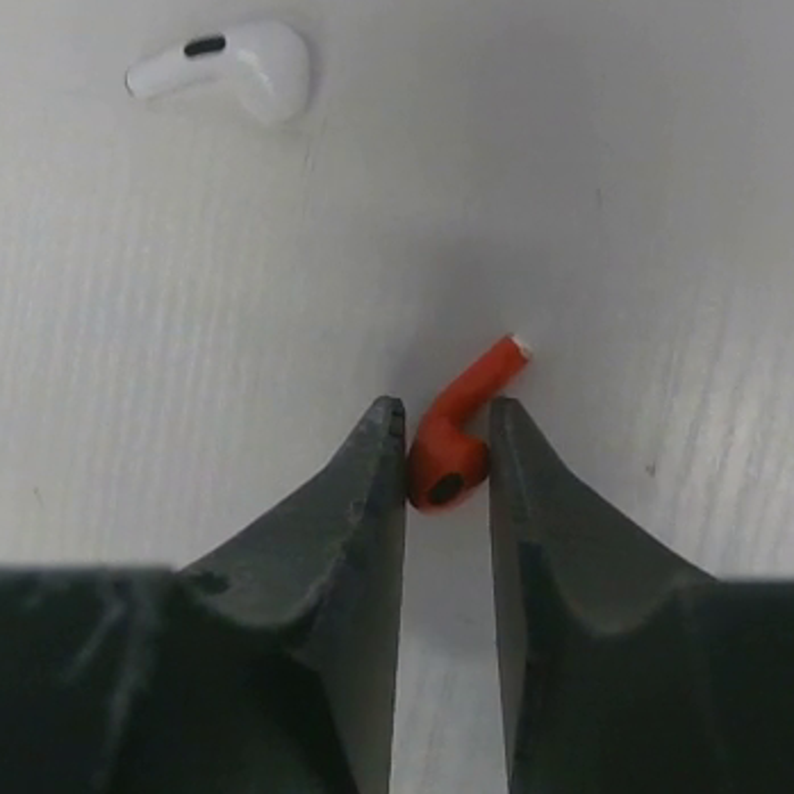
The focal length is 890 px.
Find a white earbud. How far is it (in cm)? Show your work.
Pixel: (228, 64)
Opposite edges: (165, 51), (310, 81)
Apparent span = sqrt((310 - 165)^2 + (81 - 51)^2) = 148 px
Physical span: about 2.5 cm
Distance = focal length * physical span / apparent span = 890 * 2.5 / 148 = 15.0 cm
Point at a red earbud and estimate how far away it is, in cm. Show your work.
Pixel: (481, 385)
Opposite edges: (429, 511), (491, 344)
Apparent span = sqrt((491 - 429)^2 + (511 - 344)^2) = 178 px
Physical span: about 3.0 cm
Distance = focal length * physical span / apparent span = 890 * 3.0 / 178 = 15.0 cm
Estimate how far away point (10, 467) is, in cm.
16.2
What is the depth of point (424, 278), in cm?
15.2
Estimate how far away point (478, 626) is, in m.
0.15
